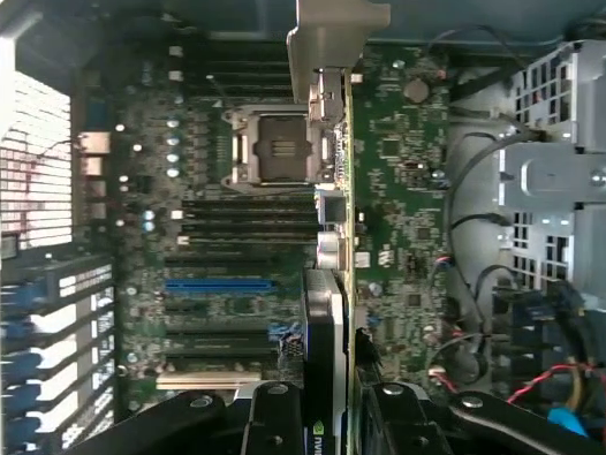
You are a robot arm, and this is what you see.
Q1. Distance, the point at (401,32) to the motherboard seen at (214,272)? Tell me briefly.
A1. Best guess: 0.252m.

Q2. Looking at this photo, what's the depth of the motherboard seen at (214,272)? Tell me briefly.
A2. Somewhere near 0.389m.

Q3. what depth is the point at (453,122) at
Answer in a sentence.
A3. Its depth is about 0.402m.

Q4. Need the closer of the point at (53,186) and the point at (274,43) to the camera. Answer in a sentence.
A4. That's the point at (53,186).

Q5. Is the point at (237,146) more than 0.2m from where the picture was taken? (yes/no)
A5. yes

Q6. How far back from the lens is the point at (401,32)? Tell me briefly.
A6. Estimated at 0.365m.

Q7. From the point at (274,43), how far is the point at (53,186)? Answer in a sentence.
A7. I'd say 0.208m.

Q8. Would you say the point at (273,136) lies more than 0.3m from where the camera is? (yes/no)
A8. yes

